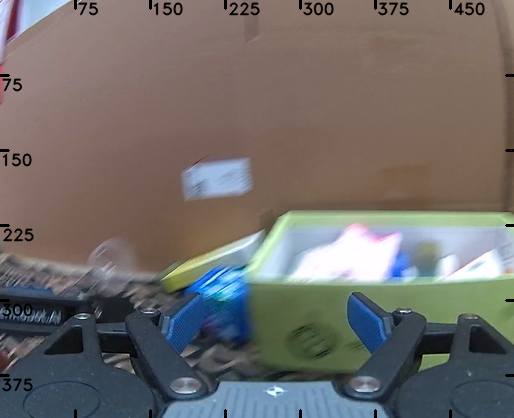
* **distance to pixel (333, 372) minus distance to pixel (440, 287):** 1.8 inches
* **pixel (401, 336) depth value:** 2.8 inches
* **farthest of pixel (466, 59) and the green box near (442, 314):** pixel (466, 59)
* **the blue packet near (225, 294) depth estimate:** 10.4 inches
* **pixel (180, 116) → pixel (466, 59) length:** 14.2 inches
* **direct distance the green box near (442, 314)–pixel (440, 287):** 0.9 inches
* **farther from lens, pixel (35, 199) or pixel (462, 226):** pixel (35, 199)
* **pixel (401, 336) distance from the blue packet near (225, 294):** 8.2 inches
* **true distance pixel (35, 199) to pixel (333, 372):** 22.5 inches
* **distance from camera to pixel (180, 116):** 14.3 inches
